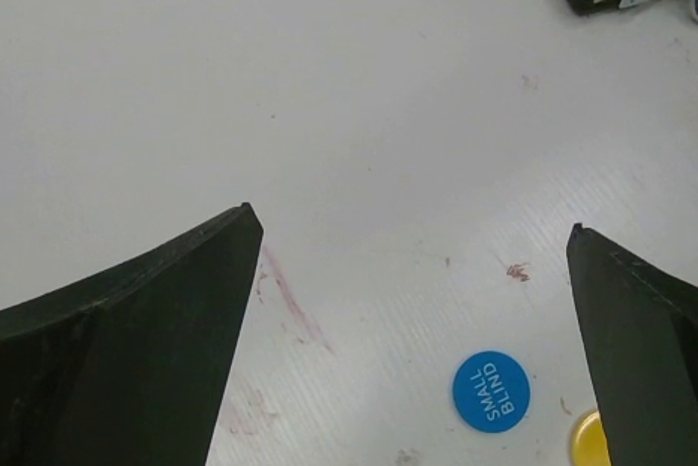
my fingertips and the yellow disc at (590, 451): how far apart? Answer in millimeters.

The yellow disc at (590, 451) lies roughly 290mm from the fingertips.

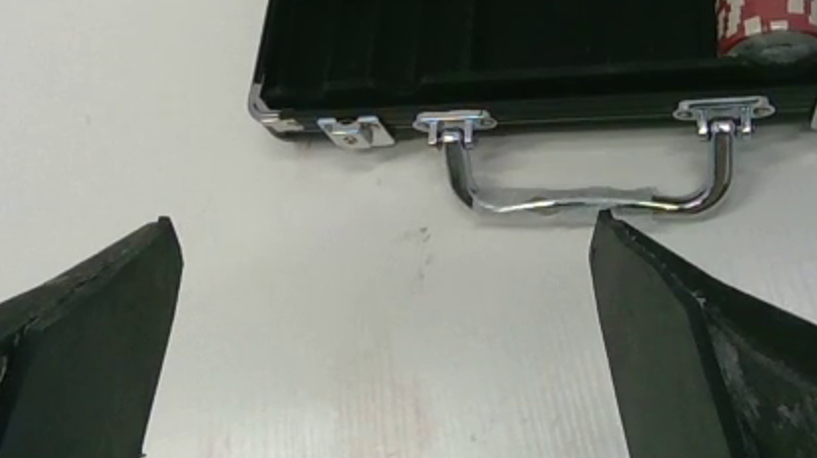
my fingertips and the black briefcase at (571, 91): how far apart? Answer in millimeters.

The black briefcase at (571, 91) lies roughly 177mm from the fingertips.

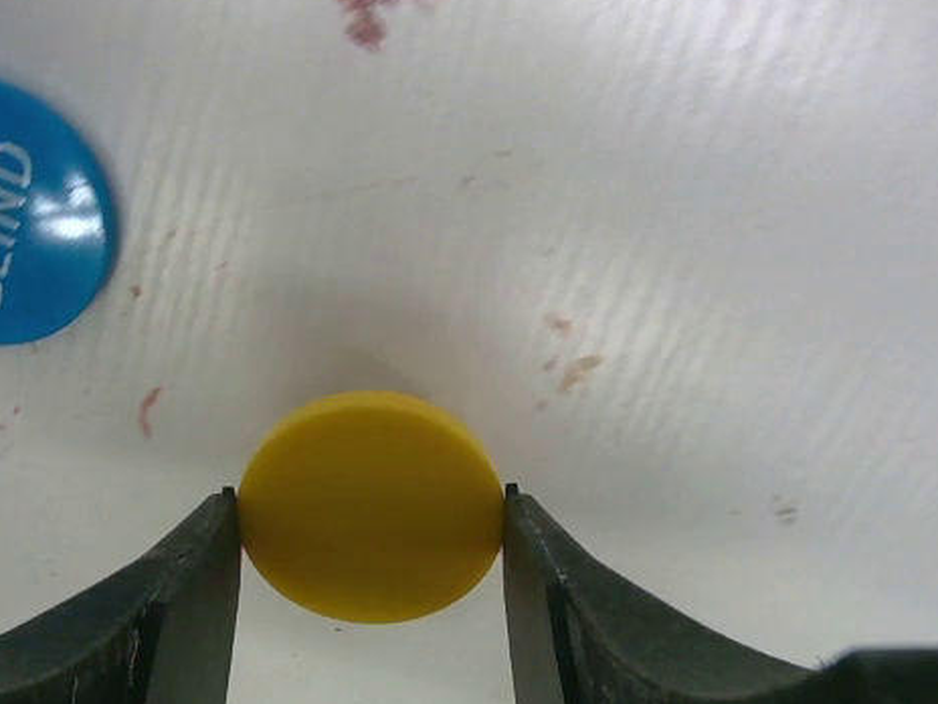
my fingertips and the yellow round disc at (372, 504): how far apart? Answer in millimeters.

The yellow round disc at (372, 504) lies roughly 4mm from the fingertips.

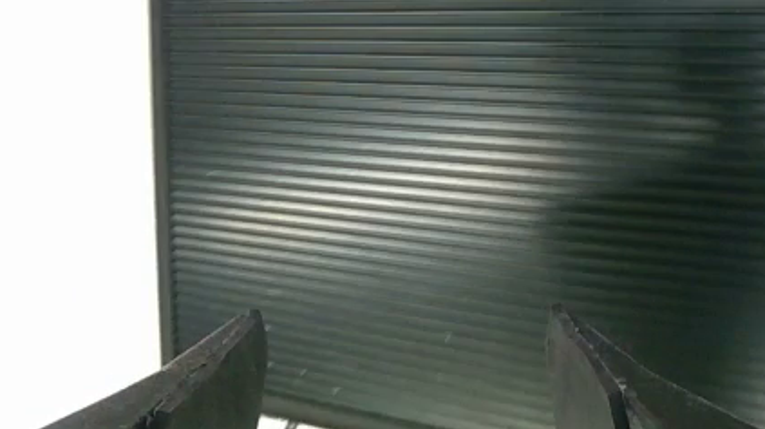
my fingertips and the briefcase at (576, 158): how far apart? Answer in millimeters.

The briefcase at (576, 158) lies roughly 111mm from the fingertips.

